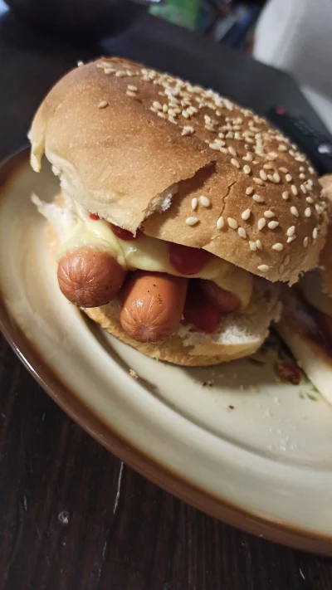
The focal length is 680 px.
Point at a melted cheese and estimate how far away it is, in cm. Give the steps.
Pixel: (154, 256)
Edge pixels: (70, 233), (251, 286)
Size in the image = sqrt((251 - 70)^2 + (286 - 233)^2) = 189 px
Actual size: about 6.4 cm
Distance from the camera = focal length * actual size / size in the image = 680 * 6.4 / 189 = 23.0 cm
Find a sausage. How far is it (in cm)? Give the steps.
Pixel: (153, 305)
Edge pixels: (134, 339), (168, 275)
Size in the image = sqrt((168 - 134)^2 + (339 - 275)^2) = 72 px
Actual size: about 2.4 cm
Distance from the camera = focal length * actual size / size in the image = 680 * 2.4 / 72 = 22.7 cm
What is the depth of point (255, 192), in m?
0.230
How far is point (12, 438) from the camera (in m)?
0.206
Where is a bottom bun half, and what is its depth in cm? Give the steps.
Pixel: (192, 339)
Edge pixels: (82, 309), (266, 334)
Size in the image = sqrt((266 - 82)^2 + (334 - 309)^2) = 186 px
Actual size: about 6.8 cm
Distance from the camera = focal length * actual size / size in the image = 680 * 6.8 / 186 = 24.9 cm
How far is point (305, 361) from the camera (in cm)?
27.0
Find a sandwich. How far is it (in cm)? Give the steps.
Pixel: (173, 210)
Edge pixels: (65, 75), (267, 332)
Size in the image = sqrt((267 - 65)^2 + (332 - 75)^2) = 327 px
Actual size: about 11.1 cm
Distance from the camera = focal length * actual size / size in the image = 680 * 11.1 / 327 = 23.1 cm
